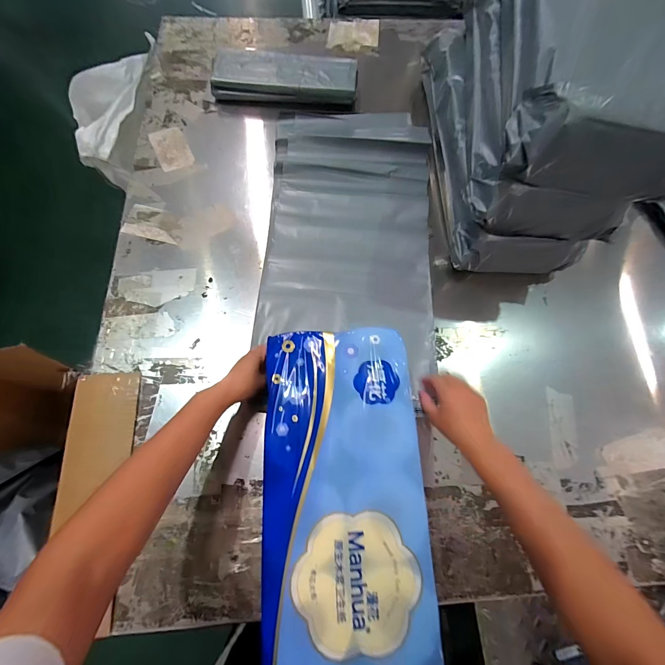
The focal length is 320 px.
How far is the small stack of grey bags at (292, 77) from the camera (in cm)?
77.6
